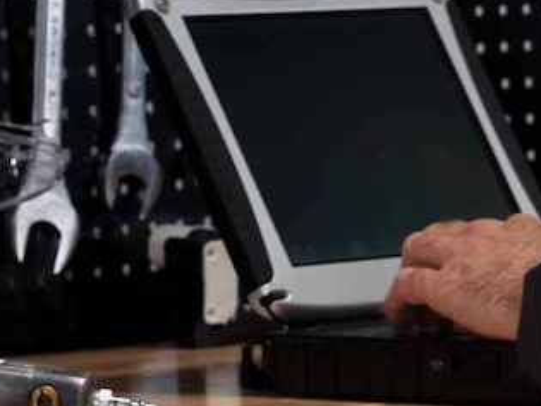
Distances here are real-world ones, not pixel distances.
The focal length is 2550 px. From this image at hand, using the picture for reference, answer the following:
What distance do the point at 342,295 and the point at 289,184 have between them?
8cm

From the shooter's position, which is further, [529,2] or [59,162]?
[529,2]

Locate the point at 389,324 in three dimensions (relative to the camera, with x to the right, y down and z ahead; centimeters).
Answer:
(7, 7, 156)

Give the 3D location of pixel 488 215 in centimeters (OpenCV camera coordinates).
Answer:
(15, 1, 172)

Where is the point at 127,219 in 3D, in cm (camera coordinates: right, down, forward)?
(-10, 1, 187)

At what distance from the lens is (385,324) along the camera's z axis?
5.15 feet

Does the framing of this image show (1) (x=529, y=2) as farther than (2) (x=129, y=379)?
Yes

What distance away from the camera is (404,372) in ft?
4.66

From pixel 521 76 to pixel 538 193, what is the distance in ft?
1.20

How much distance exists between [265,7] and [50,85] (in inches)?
6.8

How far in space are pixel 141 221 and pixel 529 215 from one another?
0.40 m

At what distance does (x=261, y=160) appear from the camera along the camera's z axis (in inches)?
63.9

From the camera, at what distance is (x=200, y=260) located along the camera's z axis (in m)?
1.82

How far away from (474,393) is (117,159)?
1.71 ft

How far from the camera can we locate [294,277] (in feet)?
5.22

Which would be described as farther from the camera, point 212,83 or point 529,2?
point 529,2

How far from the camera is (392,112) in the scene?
171 cm

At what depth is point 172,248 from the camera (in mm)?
1833

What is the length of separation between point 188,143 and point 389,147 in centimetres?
16

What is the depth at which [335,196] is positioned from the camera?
165 centimetres

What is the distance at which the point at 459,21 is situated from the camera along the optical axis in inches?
70.4
